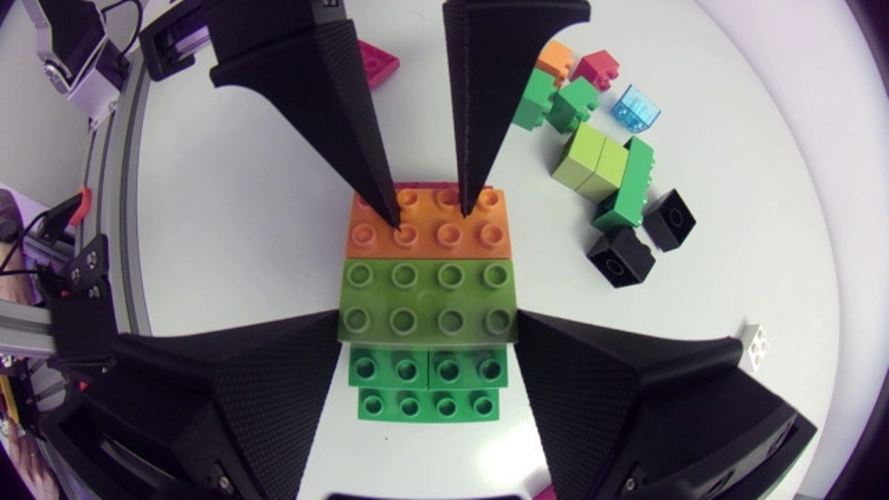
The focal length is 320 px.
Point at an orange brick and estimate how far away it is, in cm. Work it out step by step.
Pixel: (436, 235)
Edge pixels: (350, 221), (506, 223)
Size in pixels = sqrt((506 - 350)^2 + (223 - 221)^2) = 156 px
Physical size ≈ 6.4 cm
Depth = focal length * physical size / size in pixels = 320 * 6.4 / 156 = 13.1 cm
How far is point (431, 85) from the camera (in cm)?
21.8
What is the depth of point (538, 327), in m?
0.094
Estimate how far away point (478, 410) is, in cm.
11.8
